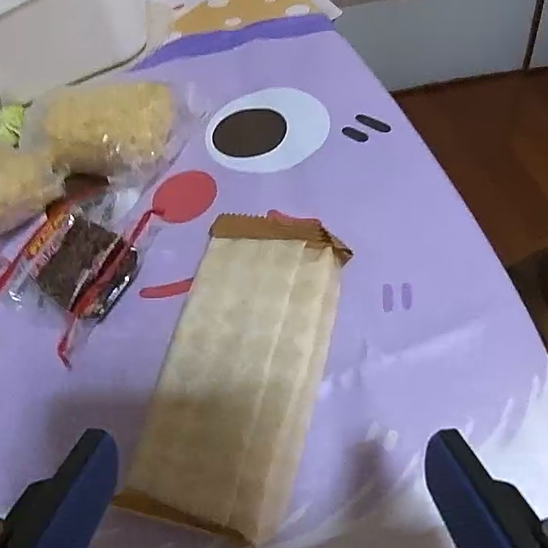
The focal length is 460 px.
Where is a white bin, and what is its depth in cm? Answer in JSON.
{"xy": [53, 12], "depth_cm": 23.0}
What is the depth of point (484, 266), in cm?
18.0
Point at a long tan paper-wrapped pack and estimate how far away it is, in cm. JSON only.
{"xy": [221, 444], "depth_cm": 15.1}
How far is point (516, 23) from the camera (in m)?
0.995
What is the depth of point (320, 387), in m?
0.168
